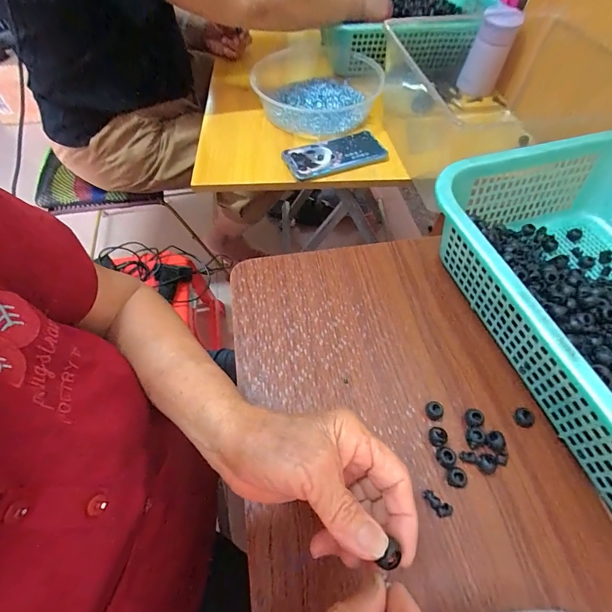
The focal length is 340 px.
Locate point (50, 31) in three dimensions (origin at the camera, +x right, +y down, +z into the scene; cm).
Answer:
(-42.9, -46.1, 56.7)

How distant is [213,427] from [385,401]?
174mm

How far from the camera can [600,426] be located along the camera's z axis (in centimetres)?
24.5

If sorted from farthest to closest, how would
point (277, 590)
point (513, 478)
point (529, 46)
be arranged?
point (529, 46) > point (513, 478) > point (277, 590)

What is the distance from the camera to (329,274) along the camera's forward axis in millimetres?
403

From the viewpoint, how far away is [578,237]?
0.432 m

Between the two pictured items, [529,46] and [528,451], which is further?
[529,46]

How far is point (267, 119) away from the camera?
63.7 centimetres

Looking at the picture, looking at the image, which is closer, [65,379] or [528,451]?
[65,379]

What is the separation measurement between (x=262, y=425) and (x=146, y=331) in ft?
0.471

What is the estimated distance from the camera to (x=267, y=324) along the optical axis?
0.362 metres

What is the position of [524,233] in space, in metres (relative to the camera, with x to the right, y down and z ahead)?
(0.279, -0.093, 0.432)

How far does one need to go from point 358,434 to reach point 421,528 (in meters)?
0.130

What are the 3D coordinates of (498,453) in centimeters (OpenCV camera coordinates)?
(16.2, 12.5, 28.6)

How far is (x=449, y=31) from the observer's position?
2.321 feet

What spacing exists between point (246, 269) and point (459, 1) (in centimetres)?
111.6

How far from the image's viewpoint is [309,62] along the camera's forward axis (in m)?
0.761

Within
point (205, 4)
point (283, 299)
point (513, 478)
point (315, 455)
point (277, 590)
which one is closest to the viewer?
point (315, 455)

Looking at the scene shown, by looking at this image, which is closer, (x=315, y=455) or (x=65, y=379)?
(x=315, y=455)

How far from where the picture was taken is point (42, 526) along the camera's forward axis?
0.190m

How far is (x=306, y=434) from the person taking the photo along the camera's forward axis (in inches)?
7.73

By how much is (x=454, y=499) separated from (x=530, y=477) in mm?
73

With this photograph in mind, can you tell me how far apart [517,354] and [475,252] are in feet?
0.339
